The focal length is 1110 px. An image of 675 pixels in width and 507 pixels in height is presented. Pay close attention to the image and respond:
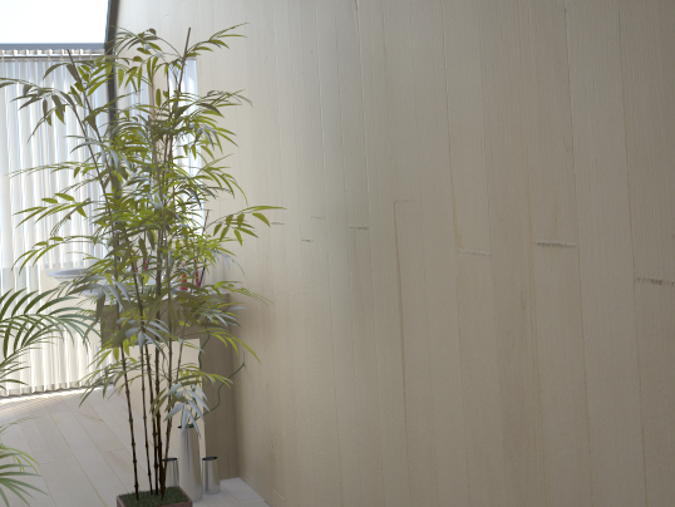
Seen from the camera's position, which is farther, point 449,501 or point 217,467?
point 217,467

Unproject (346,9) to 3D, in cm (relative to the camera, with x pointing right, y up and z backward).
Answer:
(3, 71, -321)

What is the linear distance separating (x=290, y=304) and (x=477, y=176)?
5.04 ft

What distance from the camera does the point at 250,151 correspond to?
14.1 ft

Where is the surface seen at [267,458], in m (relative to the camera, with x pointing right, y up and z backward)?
(-0.26, -0.78, -4.35)

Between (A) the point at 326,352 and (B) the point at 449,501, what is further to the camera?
(A) the point at 326,352

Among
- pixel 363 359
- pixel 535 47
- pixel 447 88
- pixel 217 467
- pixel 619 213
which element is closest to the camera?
pixel 619 213

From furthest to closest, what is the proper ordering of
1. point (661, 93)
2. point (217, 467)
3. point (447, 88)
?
point (217, 467) > point (447, 88) > point (661, 93)

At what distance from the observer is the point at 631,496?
2057mm

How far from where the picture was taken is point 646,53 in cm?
189

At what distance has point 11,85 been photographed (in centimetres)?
678

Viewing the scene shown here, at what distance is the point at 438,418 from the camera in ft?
9.31

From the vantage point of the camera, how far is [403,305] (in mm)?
2994

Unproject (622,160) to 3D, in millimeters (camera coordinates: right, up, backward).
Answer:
(518, 169, -1982)

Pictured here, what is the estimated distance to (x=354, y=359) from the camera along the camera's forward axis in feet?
11.1

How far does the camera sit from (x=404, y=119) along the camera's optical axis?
2888 millimetres

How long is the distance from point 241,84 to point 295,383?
1197 mm

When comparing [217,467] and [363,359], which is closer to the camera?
[363,359]

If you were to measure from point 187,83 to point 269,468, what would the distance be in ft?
6.20

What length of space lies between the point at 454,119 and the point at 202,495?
2.42 meters

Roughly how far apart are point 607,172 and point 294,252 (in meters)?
1.94

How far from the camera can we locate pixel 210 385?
4737mm

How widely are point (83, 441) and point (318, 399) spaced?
232 centimetres
